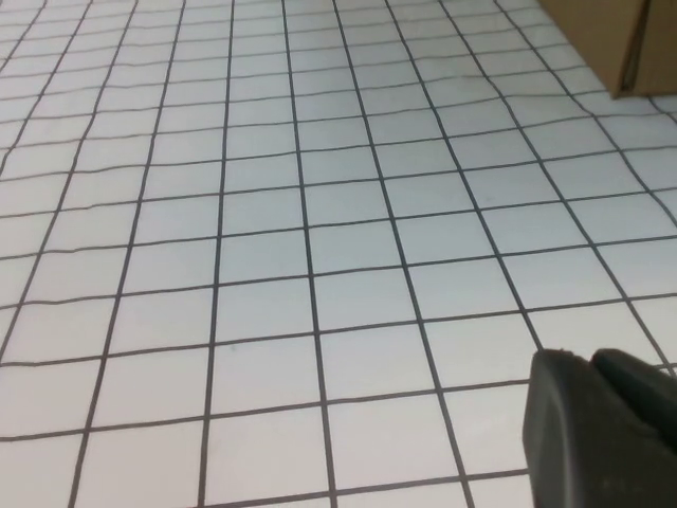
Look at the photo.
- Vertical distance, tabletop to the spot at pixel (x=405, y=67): 0.000 m
